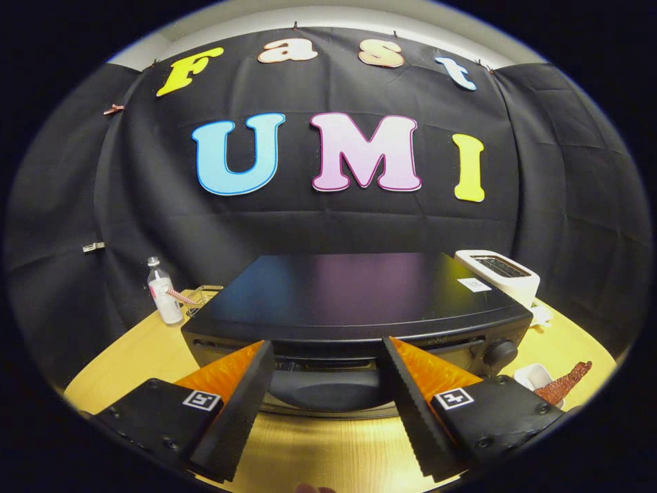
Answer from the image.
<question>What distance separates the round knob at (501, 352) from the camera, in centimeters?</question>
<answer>13.9 centimeters</answer>
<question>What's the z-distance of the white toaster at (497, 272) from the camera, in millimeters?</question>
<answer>332 millimeters</answer>
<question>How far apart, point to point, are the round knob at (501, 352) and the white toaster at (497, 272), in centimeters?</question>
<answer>25.4 centimeters</answer>
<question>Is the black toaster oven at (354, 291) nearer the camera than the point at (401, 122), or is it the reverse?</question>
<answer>The black toaster oven at (354, 291)</answer>
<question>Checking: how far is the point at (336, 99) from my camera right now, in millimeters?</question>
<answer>602 millimeters</answer>
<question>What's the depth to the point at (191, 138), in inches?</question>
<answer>22.5 inches</answer>
